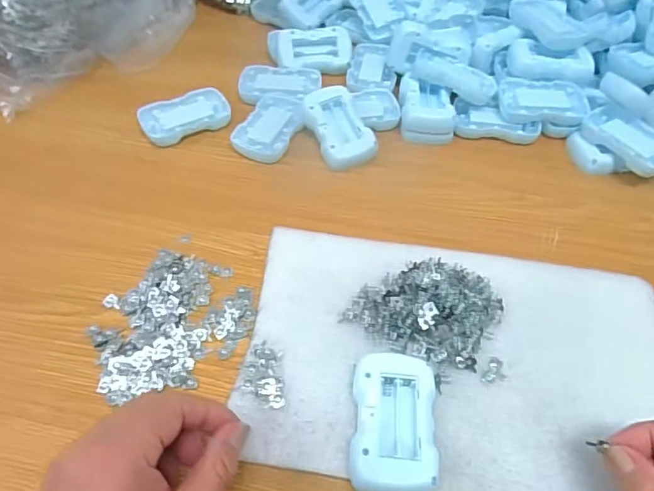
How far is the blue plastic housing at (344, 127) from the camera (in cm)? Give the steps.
Edges: (320, 88), (358, 165)
Physical size ≈ 8.4 cm
Size in the image = √((358 - 320)² + (165 - 88)²) = 86 px
Focal length ≈ 490 px
Distance = focal length × physical size / size in the image = 490 × 8.4 / 86 = 47.9 cm
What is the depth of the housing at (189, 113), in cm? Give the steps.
Edges: (142, 131), (228, 102)
Physical size ≈ 9.4 cm
Size in the image = √((228 - 142)² + (131 - 102)²) = 91 px
Distance = focal length × physical size / size in the image = 490 × 9.4 / 91 = 50.6 cm
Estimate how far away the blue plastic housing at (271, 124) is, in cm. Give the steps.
Edges: (293, 96), (248, 159)
Physical size ≈ 7.8 cm
Size in the image = √((293 - 248)² + (159 - 96)²) = 77 px
Distance = focal length × physical size / size in the image = 490 × 7.8 / 77 = 49.6 cm
